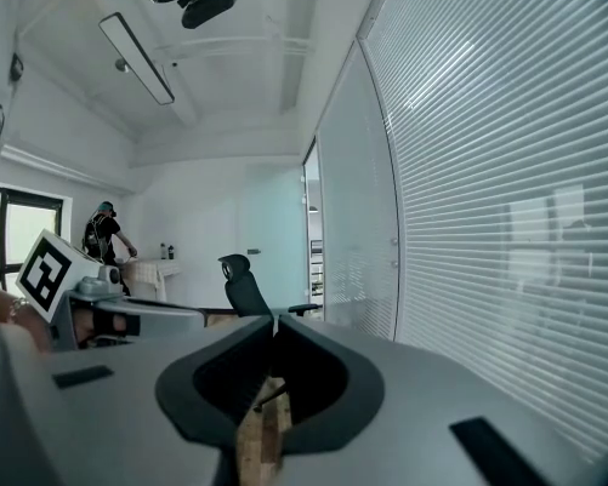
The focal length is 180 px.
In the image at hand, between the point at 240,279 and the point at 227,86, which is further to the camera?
the point at 227,86

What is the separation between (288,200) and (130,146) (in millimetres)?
3206

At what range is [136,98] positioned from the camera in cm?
156.7

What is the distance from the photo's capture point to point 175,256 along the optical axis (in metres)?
2.486

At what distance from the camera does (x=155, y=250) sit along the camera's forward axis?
242.4 centimetres

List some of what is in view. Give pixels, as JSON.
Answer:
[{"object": "person", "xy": [108, 234]}]

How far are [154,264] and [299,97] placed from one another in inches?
127.70

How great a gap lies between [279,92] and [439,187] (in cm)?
290.9

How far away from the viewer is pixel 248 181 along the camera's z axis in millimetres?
2681

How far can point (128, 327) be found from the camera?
11.2 cm

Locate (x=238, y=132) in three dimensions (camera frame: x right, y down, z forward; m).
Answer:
(-1.088, -1.883, 2.655)

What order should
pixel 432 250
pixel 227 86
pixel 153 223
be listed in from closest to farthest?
pixel 432 250 < pixel 227 86 < pixel 153 223

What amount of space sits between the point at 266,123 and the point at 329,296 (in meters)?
2.911

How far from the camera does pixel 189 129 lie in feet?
8.201

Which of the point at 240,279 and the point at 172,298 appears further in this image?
the point at 172,298

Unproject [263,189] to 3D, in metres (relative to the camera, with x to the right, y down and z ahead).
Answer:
(-0.619, -0.836, 2.723)

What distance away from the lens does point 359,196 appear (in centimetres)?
110.4

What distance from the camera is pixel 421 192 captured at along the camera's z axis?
61.7cm
